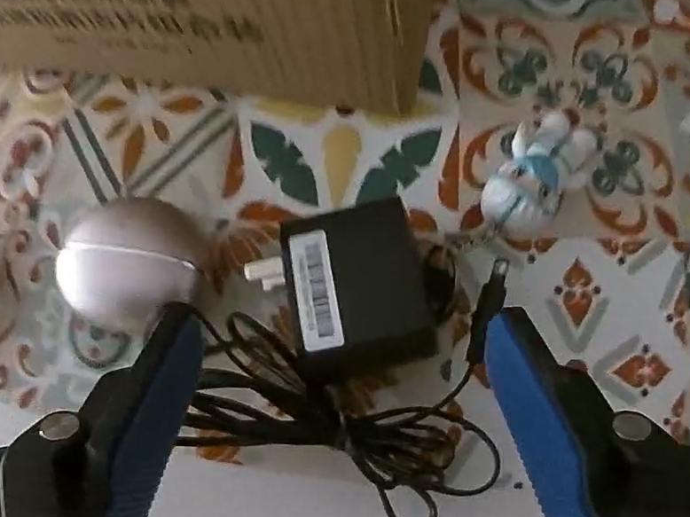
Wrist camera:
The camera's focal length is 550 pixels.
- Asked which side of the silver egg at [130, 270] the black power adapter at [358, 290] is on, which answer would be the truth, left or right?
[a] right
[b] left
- a
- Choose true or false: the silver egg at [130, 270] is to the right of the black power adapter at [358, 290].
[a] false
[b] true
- a
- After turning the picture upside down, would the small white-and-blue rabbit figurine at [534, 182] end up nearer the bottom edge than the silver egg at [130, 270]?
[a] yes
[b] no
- a
